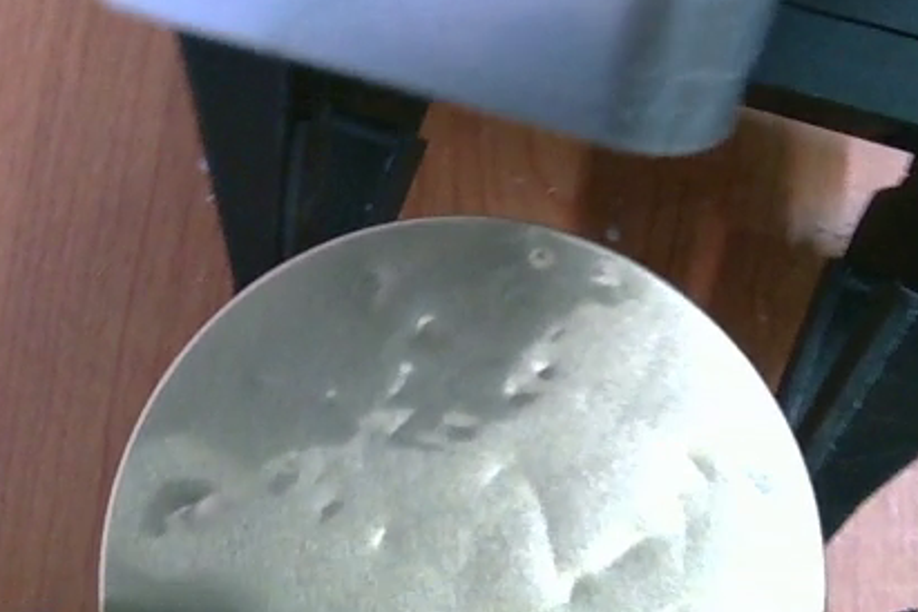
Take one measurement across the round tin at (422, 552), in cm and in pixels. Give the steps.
Physical size ≈ 8.3 cm
Edges: (101, 552), (823, 552)
Size in the image = 823 - 101 = 722 px
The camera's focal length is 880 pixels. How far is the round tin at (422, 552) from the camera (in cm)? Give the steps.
Distance = focal length · physical size / size in the image = 880 · 8.3 / 722 = 10.1 cm
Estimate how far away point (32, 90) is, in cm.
18.3
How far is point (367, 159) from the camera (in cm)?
12.2
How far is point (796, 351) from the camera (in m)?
0.117
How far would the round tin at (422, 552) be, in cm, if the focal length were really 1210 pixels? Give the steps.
Distance = focal length · physical size / size in the image = 1210 · 8.3 / 722 = 13.9 cm
